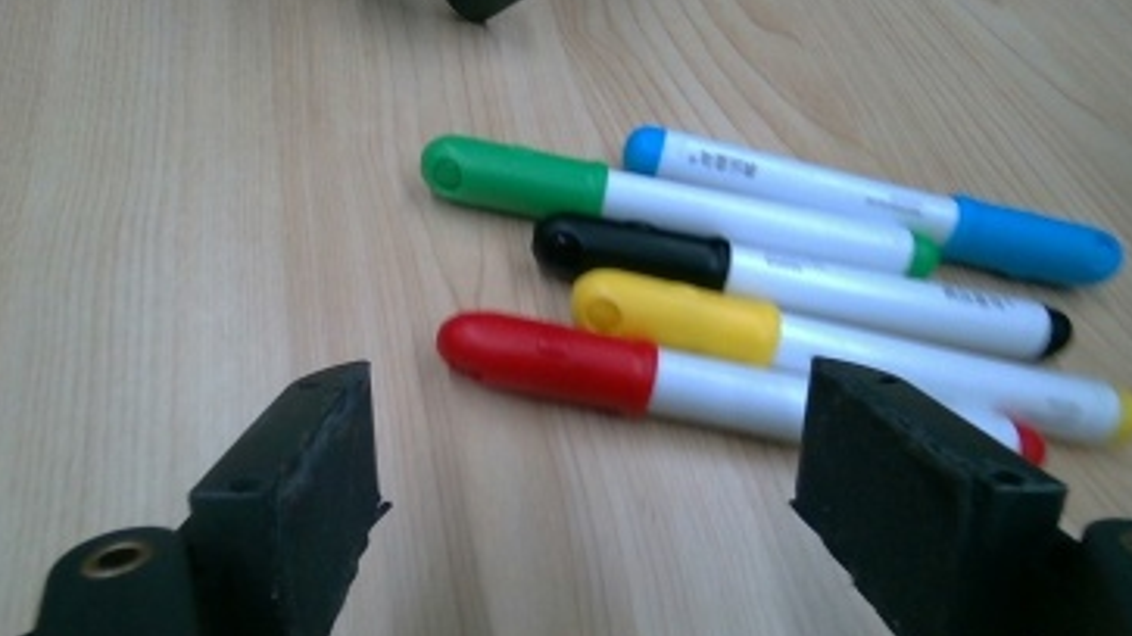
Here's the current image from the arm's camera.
Operator: Suppose a pointer is wrongly resting on the yellow cap at pixel [640, 307] instead of the black-capped marker at pixel [986, 322]. To fix it, should it slide left or right in the picture?
Robot: right
Operator: After turning the printed photo 360 degrees, which side of the black-capped marker at pixel [986, 322] is the yellow cap at pixel [640, 307] on, left or right?
Robot: left
